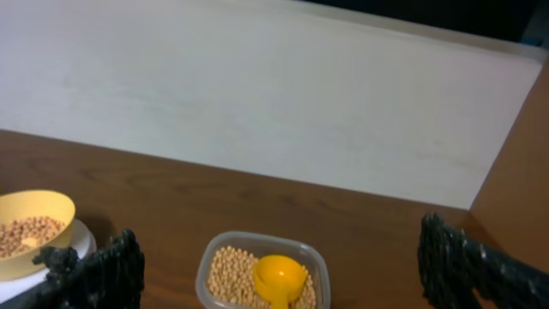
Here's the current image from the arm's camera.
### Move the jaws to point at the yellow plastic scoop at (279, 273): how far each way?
right by 0.8 centimeters; down by 22.3 centimeters

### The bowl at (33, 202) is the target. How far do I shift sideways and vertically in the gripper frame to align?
left by 32.1 centimeters; down by 14.3 centimeters

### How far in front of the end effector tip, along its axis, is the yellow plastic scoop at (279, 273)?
~19.4 centimeters

